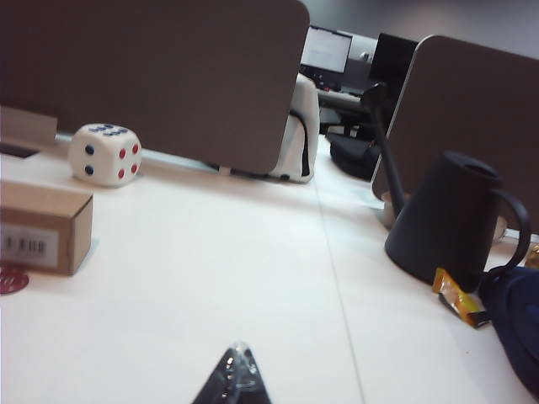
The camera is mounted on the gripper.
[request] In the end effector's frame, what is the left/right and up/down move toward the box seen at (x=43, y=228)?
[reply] Shift 8.6 in to the left and 5.3 in down.
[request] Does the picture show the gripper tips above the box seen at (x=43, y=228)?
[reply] No.
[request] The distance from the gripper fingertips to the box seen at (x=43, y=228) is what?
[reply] Around 13.8 in, I'd say.
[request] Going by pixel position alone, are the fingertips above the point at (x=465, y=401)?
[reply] Yes.
